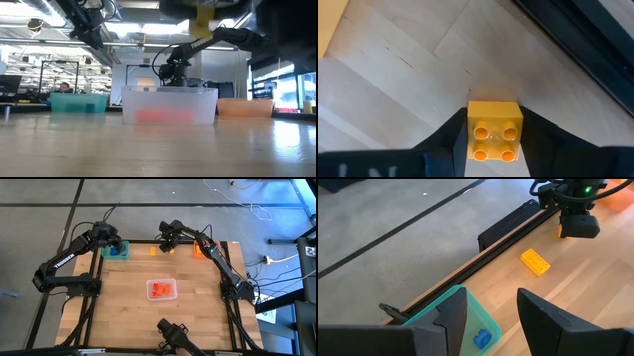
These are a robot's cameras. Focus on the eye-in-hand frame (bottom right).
Is the spot at (520, 336) at a shallower depth than the spot at (550, 247)?
yes
The spot at (407, 235) is how far from the camera? Reply in plain English.
The z-distance from the camera to the spot at (407, 235) is 1511 millimeters.
So how far away from us is the spot at (326, 315) in this picture? Reply in plain English.
The depth of the spot at (326, 315) is 1175 millimeters.
How far does the teal rectangular bin seen at (483, 319) lie from the point of view of this shot? Reply in plain English.
Judging by eye, the teal rectangular bin seen at (483, 319) is 319 millimeters from the camera.
The spot at (571, 240) is how far from the camera? Reply in plain English.
From the viewpoint of this photo, the spot at (571, 240) is 425 millimeters away.
The spot at (467, 327) is how far from the camera? Reply in plain English.
Judging by eye, the spot at (467, 327) is 331 millimeters from the camera.
